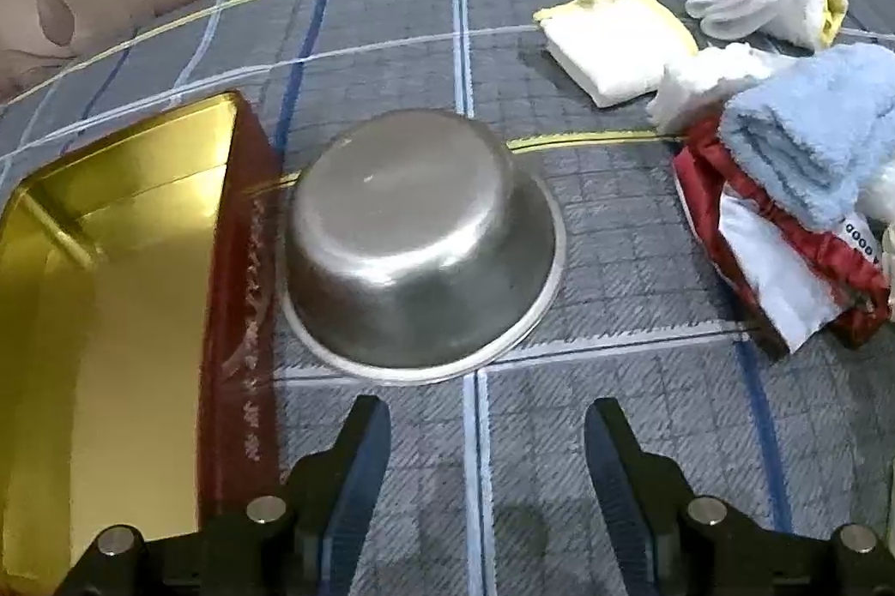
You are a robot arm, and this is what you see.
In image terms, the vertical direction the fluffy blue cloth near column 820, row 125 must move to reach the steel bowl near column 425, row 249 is down.
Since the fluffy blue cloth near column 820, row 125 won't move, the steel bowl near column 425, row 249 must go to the right in the image to meet it.
